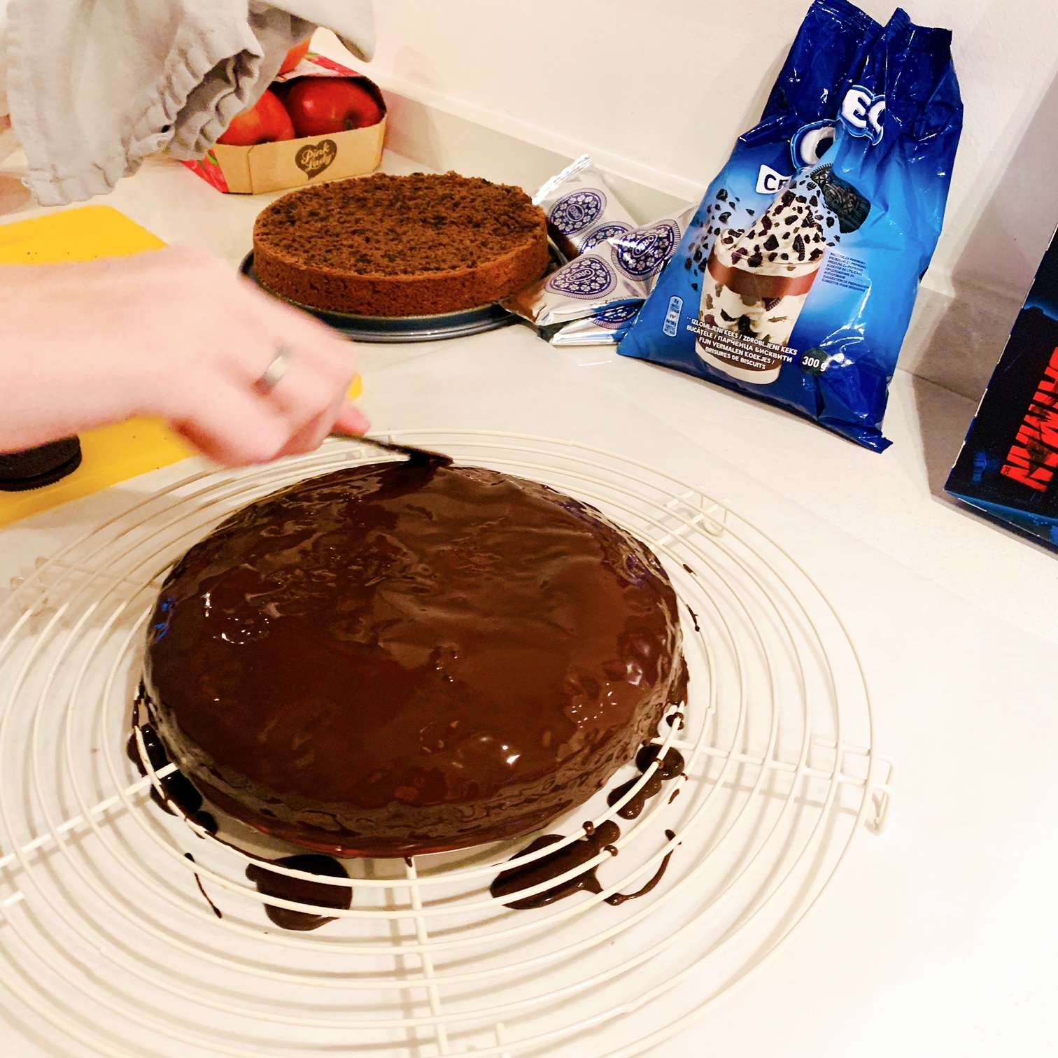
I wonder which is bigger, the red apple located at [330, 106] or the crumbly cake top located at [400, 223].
the crumbly cake top
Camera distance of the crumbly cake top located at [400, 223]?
around 94.7 cm
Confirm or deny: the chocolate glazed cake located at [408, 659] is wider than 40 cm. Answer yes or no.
no
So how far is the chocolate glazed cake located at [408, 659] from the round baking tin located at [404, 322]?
around 33.9 cm
